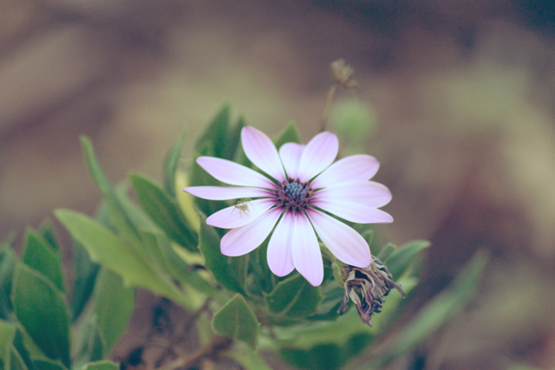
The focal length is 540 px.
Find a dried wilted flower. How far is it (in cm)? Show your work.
Pixel: (366, 288)
Endpoints: (334, 266), (405, 297)
Size in pixels = √((405 - 334)² + (297 - 266)²) = 77 px
Actual size ≈ 2.0 cm
Depth = focal length × actual size / size in pixels = 540 × 2.0 / 77 = 14.0 cm
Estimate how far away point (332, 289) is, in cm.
17.1
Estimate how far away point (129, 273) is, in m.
0.20
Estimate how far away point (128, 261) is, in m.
0.20
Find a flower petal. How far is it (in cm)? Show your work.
Pixel: (227, 192)
Endpoints: (183, 189), (273, 193)
Size in pixels = √((273 - 183)² + (193 - 189)²) = 90 px
Actual size ≈ 2.5 cm
Depth = focal length × actual size / size in pixels = 540 × 2.5 / 90 = 15.0 cm
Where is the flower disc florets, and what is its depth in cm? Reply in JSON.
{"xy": [294, 194], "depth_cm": 15.2}
